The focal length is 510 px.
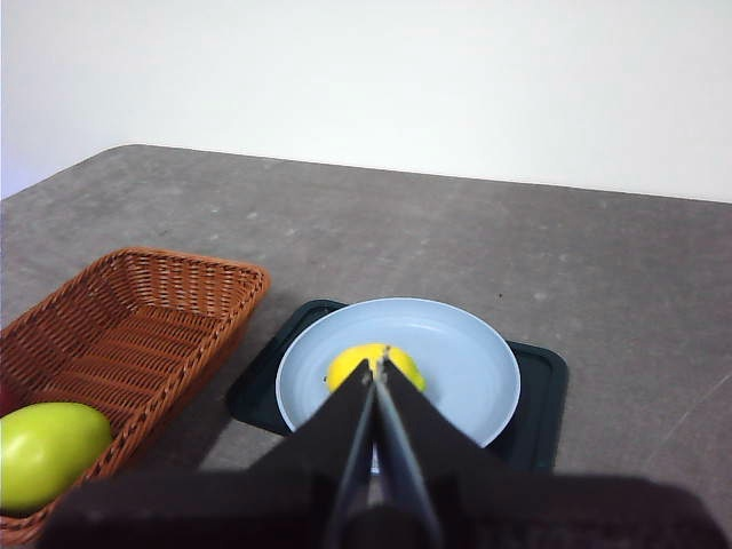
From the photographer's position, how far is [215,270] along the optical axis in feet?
1.709

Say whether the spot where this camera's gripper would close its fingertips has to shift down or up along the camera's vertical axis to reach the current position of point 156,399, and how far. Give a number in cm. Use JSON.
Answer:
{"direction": "down", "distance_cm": 6.2}

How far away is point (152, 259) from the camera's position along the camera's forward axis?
21.36 inches

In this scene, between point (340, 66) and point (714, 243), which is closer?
point (714, 243)

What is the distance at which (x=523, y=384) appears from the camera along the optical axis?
1.460 feet

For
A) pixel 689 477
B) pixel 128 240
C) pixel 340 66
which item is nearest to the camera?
pixel 689 477

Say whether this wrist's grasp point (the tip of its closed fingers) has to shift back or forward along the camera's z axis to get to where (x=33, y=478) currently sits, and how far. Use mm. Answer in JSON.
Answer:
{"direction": "forward", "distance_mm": 199}

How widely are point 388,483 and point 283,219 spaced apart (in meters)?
0.644

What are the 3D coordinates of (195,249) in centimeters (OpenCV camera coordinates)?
(-23.4, -3.0, 67.2)

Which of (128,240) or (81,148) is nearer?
(128,240)

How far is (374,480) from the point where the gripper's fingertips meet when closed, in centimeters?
18.6

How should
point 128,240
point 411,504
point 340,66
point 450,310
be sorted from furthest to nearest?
point 340,66
point 128,240
point 450,310
point 411,504

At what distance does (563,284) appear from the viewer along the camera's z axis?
1.851 ft

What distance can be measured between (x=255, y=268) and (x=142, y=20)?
602 mm

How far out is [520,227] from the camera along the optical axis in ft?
2.197

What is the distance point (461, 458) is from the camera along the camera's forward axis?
0.083m

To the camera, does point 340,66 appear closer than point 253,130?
Yes

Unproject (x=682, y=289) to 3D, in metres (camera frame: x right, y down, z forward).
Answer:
(0.322, 0.018, 0.543)

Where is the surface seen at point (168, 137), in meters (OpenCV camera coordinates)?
(-0.388, -0.254, 0.974)

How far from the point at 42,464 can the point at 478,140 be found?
25.73 inches

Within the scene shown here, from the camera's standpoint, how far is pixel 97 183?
86.5 cm

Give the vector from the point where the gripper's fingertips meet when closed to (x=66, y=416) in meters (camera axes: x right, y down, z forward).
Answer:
(-0.209, 0.068, 0.227)

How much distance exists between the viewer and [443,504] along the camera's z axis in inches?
2.54

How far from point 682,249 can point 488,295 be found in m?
0.246

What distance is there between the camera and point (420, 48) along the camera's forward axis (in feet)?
2.374

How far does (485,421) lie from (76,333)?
0.388m

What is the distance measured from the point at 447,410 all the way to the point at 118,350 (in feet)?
1.047
